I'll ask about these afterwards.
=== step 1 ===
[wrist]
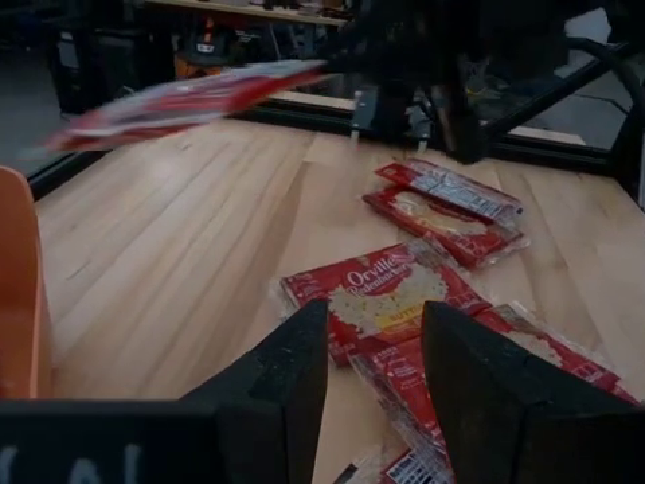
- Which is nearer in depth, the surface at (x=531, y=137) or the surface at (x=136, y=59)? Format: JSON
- {"estimate": "surface at (x=531, y=137)"}
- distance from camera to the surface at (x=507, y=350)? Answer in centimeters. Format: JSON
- {"estimate_cm": 7.5}
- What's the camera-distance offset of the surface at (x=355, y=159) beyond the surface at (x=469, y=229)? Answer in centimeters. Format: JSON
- {"estimate_cm": 17.2}
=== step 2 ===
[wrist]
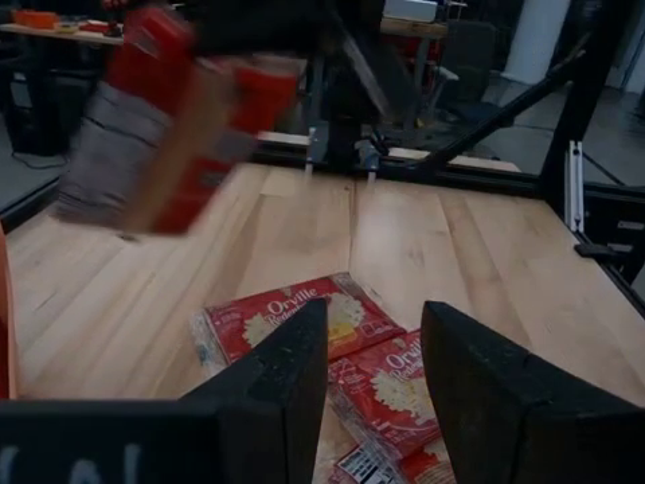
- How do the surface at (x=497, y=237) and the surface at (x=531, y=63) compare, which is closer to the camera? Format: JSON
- {"estimate": "surface at (x=497, y=237)"}
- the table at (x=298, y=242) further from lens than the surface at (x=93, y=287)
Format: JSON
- {"estimate": true}
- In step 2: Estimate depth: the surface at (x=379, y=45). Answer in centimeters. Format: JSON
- {"estimate_cm": 23.1}
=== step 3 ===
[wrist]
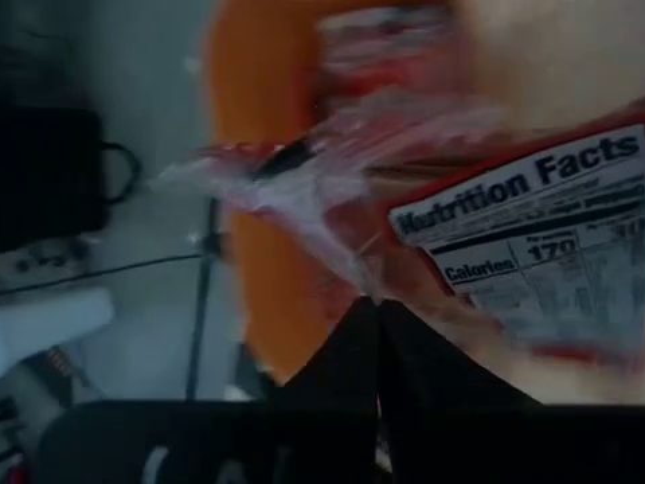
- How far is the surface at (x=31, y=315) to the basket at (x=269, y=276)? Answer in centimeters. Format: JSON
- {"estimate_cm": 234.5}
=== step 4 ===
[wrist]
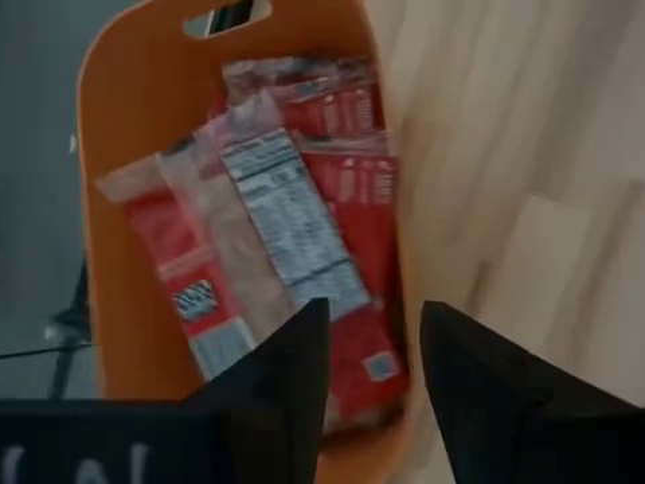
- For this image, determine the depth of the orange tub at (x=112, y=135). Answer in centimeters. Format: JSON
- {"estimate_cm": 27.1}
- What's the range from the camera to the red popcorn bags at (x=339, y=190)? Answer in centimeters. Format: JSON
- {"estimate_cm": 23.2}
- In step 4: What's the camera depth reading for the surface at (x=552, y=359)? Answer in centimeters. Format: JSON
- {"estimate_cm": 27.1}
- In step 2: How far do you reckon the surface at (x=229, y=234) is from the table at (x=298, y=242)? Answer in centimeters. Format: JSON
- {"estimate_cm": 8.8}
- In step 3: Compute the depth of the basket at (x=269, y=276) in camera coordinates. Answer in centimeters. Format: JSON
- {"estimate_cm": 31.6}
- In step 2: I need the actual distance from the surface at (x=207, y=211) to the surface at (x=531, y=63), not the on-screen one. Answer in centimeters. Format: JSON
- {"estimate_cm": 472.2}
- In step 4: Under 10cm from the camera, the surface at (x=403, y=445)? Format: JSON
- {"estimate": false}
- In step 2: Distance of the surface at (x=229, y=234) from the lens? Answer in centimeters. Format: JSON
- {"estimate_cm": 55.2}
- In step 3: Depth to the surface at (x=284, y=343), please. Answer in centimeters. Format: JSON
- {"estimate_cm": 31.7}
